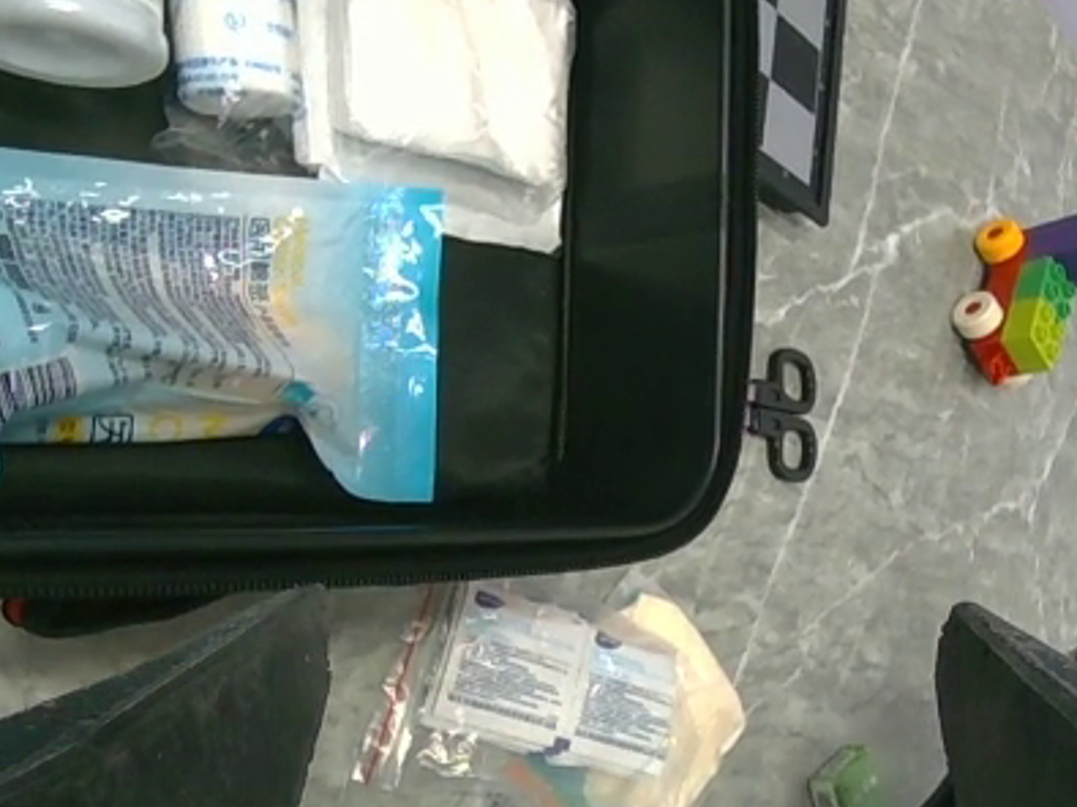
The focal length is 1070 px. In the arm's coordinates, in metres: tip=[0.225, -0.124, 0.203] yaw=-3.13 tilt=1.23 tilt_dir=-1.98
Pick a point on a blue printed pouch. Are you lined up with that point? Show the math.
Blue printed pouch: at (104, 333)
Going straight down, the gripper lands at: (105, 626)
Error right in the image ≈ -0.021 m
Error up in the image ≈ 0.064 m
Image right, in the arm's axes = (cos(yaw), sin(yaw)) = (cos(-3.13), sin(-3.13)) = (-1.000, -0.012)
Image up, in the arm's axes = (-sin(yaw), cos(yaw)) = (0.012, -1.000)
Move = error right · image right + error up · image up = -0.021 · (-1.000, -0.012) + 0.064 · (0.012, -1.000) = (0.022, -0.064) m
New position = tip + move = (0.225, -0.124) + (0.022, -0.064) = (0.247, -0.188) m
Length of the move = √(0.022² + (-0.064)²) = 0.068 m
Lined up (within 0.02 m)? 0.068 ≥ 0.02, so no
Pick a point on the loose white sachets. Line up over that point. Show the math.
Loose white sachets: at (554, 688)
Going straight down, the gripper lands at: (105, 626)
Error right in the image ≈ 0.145 m
Error up in the image ≈ -0.017 m
Image right, in the arm's axes = (cos(yaw), sin(yaw)) = (cos(-3.13), sin(-3.13)) = (-1.000, -0.012)
Image up, in the arm's axes = (-sin(yaw), cos(yaw)) = (0.012, -1.000)
Move = error right · image right + error up · image up = 0.145 · (-1.000, -0.012) + (-0.017) · (0.012, -1.000) = (-0.145, 0.015) m
New position = tip + move = (0.225, -0.124) + (-0.145, 0.015) = (0.080, -0.109) m
Length of the move = √((-0.145)² + 0.015²) = 0.146 m
Lined up already (within 0.02 m)? 0.146 ≥ 0.02, so no
